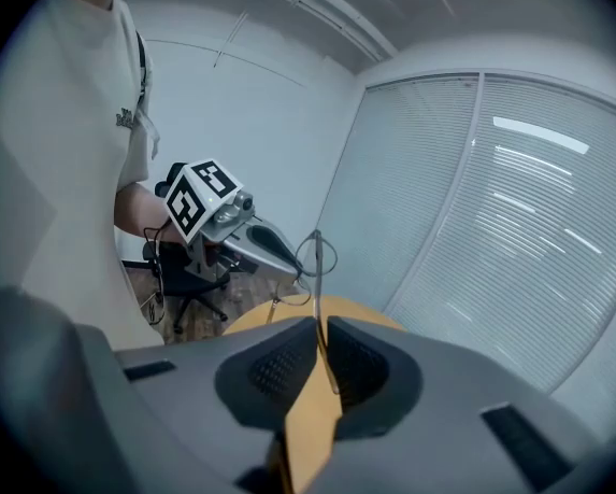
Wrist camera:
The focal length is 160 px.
Question: Quick one: depth of the surface at [312, 165]? Measure in cm.
Answer: 152.5cm.

Question: Depth estimate for the surface at [274, 271], please. Measure in cm.
Answer: 19.9cm.

Question: Please give distance of the surface at [431, 270] from the surface at [312, 165]. Measure in cm.
Answer: 139.6cm.

Question: Looking at this photo, is the surface at [343, 264] farther from the camera than the surface at [431, 270]? True or false?
Answer: True.

Question: What depth would a depth sensor at the camera report for the surface at [253, 233]? Measure in cm.
Answer: 22.3cm.

Question: Estimate the camera's range to the surface at [355, 86]. Measure in cm.
Answer: 120.1cm.

